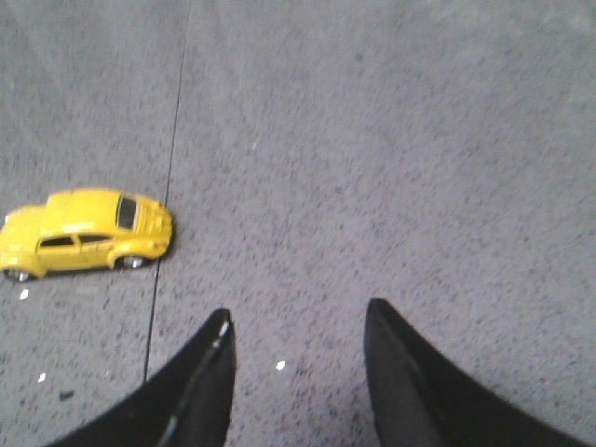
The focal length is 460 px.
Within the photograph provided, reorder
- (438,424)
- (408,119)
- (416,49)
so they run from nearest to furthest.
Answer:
(438,424), (408,119), (416,49)

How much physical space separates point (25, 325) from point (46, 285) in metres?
0.027

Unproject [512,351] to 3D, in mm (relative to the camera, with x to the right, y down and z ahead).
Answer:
(118, 75, 252)

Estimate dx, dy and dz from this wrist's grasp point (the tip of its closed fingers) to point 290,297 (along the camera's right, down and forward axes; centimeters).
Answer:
(-0.6, 1.9, 16.0)

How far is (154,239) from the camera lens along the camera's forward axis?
0.286m

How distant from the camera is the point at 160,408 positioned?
7.1cm

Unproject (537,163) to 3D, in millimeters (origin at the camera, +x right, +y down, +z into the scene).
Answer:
(179, -36, 340)

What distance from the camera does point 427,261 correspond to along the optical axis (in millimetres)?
290

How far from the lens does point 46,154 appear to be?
1.191 feet

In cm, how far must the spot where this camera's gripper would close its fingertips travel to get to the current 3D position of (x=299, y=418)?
13.7

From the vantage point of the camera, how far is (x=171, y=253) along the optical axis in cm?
30.0

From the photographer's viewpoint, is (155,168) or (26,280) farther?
(155,168)

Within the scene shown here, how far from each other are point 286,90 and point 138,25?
19.7cm

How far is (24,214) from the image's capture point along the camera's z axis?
0.289 m

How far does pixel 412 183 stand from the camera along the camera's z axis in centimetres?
33.2

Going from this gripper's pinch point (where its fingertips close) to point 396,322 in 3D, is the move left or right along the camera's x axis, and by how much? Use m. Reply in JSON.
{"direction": "right", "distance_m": 0.019}

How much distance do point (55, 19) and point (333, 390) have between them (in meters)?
0.486

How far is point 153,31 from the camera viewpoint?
1.570 feet

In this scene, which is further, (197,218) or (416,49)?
(416,49)

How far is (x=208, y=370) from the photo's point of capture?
3.33 inches

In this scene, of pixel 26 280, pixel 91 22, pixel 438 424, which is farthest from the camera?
pixel 91 22

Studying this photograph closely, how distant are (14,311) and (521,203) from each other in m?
0.333

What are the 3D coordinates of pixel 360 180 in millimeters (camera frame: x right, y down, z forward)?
(48, -24, 335)

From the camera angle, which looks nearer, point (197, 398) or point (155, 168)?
point (197, 398)

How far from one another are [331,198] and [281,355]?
0.389 feet

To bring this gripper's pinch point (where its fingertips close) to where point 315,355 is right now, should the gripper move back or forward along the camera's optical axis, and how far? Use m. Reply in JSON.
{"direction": "forward", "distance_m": 0.137}

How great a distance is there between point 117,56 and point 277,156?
0.705 feet
